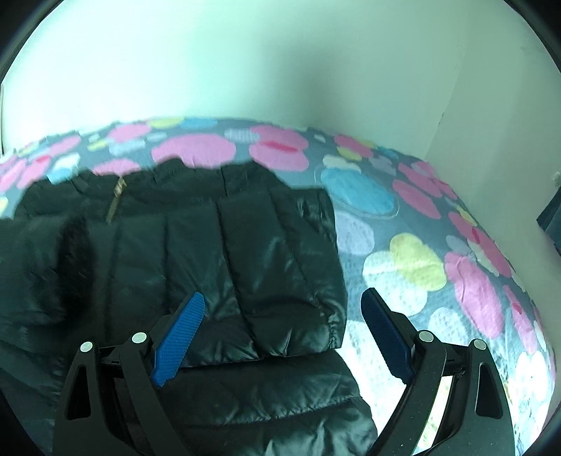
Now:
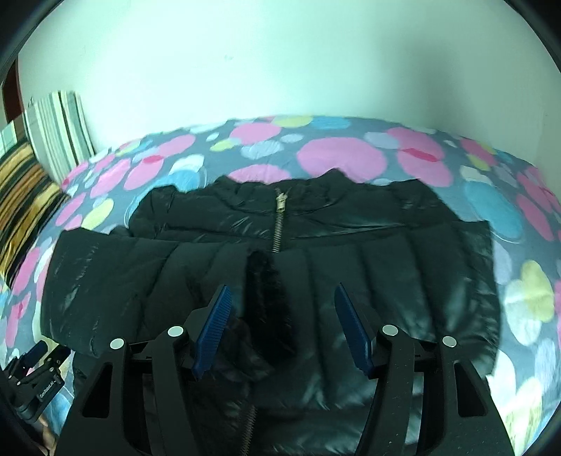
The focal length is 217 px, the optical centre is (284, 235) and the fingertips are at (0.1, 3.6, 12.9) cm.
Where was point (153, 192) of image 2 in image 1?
[31, 186]
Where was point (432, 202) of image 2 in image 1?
[261, 178]
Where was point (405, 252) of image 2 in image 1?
[210, 216]
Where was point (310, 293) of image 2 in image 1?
[111, 254]
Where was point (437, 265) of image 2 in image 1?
[243, 227]
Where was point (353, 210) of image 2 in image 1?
[177, 189]
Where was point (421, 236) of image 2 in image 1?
[230, 202]
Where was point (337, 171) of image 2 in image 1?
[176, 159]
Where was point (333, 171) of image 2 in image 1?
[172, 159]
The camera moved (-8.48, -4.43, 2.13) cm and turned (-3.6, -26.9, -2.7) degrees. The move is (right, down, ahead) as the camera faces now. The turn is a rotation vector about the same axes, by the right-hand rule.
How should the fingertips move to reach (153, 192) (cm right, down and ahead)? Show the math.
Match in image 1: (31, 186)
Lens distortion: too large to triangulate
Estimated depth: about 26.1 cm
Right of the camera: about -18.6 cm
Down from the camera: about -6.0 cm
From the fingertips = (right, down, depth) - fingertips = (-18.6, -6.0, 26.1) - (0.1, 3.6, 12.9) = (-18.7, -9.6, 13.2) cm
Is that point where the fingertips would close? no
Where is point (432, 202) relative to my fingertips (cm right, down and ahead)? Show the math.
Match in image 1: (261, 178)
Lens distortion: too large to triangulate
Estimated depth: about 21.2 cm
Right of the camera: about 17.6 cm
Down from the camera: about -3.8 cm
From the fingertips = (right, down, depth) - fingertips = (17.6, -3.8, 21.2) - (0.1, 3.6, 12.9) = (17.5, -7.4, 8.3) cm
Is that point where the fingertips would close? no
